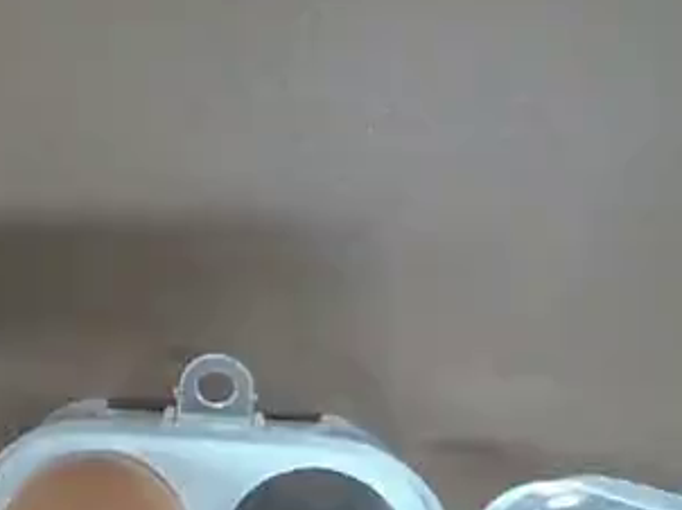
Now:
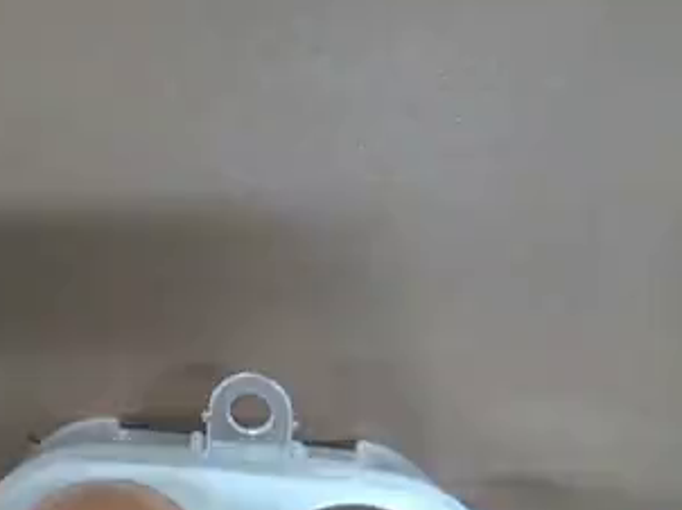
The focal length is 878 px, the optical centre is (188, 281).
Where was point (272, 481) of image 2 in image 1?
[242, 449]
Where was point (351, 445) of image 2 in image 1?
[316, 417]
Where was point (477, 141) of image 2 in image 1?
[425, 148]
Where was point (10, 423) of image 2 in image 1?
[18, 401]
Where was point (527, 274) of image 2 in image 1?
[471, 265]
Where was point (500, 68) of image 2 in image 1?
[444, 84]
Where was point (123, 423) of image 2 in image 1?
[110, 400]
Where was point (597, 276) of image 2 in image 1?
[533, 266]
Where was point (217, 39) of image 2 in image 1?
[195, 62]
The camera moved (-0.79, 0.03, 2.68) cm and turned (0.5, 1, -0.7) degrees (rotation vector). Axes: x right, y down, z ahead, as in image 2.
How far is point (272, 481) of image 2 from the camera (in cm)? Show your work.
Same point in image 1: (242, 449)
Lens distortion: small
Without the rotation = (242, 449) rotated by (-0.5, -1, 0.7) degrees = (225, 457)
Parallax in x = 225 - 272 = -47 px
Pixels from centre = 225 - 188 = 37 px
Depth = (focal length * move right - pixels from centre * move ahead) / parallax = (878 * (-0.79) - 37 * 2.68) / (-47) = (-693.62 - 99.16) / (-47) = -792.78 / (-47) = 16.9 cm
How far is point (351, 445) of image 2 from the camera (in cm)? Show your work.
Same point in image 1: (316, 417)
Lens distortion: small
Without the rotation = (316, 417) rotated by (-0.5, -1, 0.7) degrees = (299, 426)
Parallax in x = 299 - 351 = -52 px
Pixels from centre = 299 - 188 = 111 px
Depth = (focal length * move right - pixels from centre * move ahead) / parallax = (878 * (-0.79) - 111 * 2.68) / (-52) = (-693.62 - 297.48) / (-52) = -991.1 / (-52) = 19.1 cm
